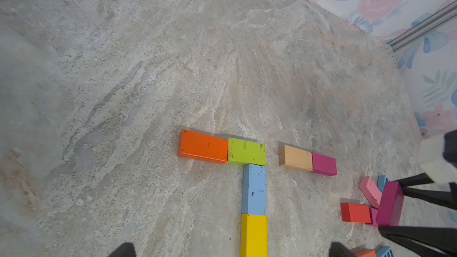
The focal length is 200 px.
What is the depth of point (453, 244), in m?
0.188
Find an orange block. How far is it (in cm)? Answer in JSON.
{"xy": [199, 146], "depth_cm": 24.4}
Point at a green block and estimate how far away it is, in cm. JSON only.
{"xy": [246, 152], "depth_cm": 27.3}
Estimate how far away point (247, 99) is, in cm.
32.0
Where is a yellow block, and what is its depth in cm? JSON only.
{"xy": [254, 223], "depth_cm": 25.0}
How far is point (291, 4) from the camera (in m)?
0.459
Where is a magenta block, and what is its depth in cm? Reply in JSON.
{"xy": [324, 164], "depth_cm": 34.1}
